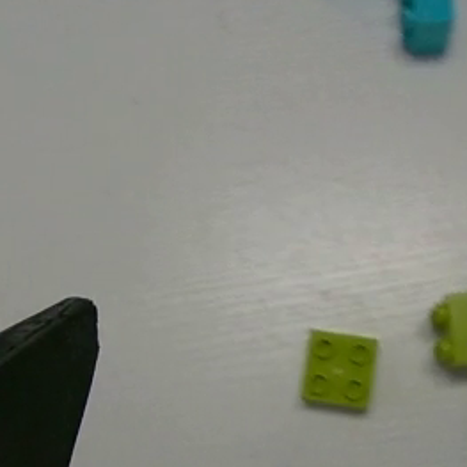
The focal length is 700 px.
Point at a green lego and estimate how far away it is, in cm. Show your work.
Pixel: (341, 361)
Edge pixels: (333, 404), (345, 334)
Span in pixels = √((345 - 333)² + (404 - 334)²) = 71 px
Physical span ≈ 3.1 cm
Distance = focal length · physical span / span in pixels = 700 · 3.1 / 71 = 30.6 cm
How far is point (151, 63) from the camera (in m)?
0.38
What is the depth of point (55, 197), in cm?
35.9
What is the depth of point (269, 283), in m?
0.34
